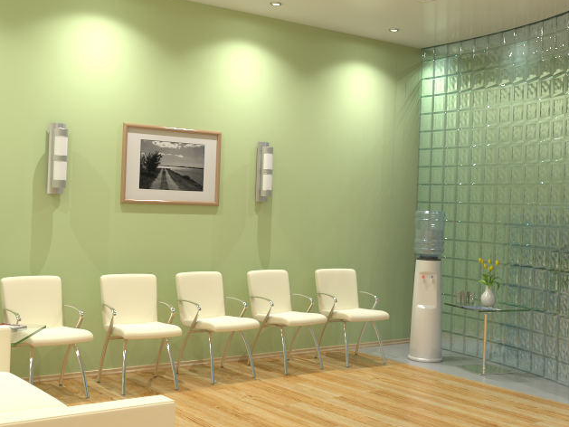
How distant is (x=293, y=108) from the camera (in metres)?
8.05

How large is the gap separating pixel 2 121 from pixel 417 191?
4.70 meters

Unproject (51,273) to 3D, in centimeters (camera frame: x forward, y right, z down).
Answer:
(661, -192, 49)

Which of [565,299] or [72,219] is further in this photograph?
[565,299]

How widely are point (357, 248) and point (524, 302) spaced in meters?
1.83

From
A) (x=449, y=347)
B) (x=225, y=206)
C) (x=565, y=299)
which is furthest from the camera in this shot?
(x=449, y=347)

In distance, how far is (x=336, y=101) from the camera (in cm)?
839

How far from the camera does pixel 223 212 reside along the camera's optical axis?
7.60 metres

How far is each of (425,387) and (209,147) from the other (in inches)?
114

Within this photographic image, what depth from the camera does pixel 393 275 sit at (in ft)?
29.4

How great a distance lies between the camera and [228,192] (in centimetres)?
762

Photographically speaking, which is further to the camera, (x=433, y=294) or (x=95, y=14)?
(x=433, y=294)

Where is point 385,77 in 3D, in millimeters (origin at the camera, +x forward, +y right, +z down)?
(8804, 1116, -1500)

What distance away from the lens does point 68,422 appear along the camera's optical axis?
9.47 feet

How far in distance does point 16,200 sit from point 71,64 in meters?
1.21

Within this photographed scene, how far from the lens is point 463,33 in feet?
27.0

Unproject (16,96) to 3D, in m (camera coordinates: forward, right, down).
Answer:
(6.40, -2.14, -0.94)

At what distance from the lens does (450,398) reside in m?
6.51

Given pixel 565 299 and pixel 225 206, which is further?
pixel 225 206

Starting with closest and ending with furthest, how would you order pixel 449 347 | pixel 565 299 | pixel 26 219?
pixel 26 219
pixel 565 299
pixel 449 347

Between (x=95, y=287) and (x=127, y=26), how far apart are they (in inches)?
89.1

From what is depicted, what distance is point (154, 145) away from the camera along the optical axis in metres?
7.13

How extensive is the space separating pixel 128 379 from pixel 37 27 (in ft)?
9.84
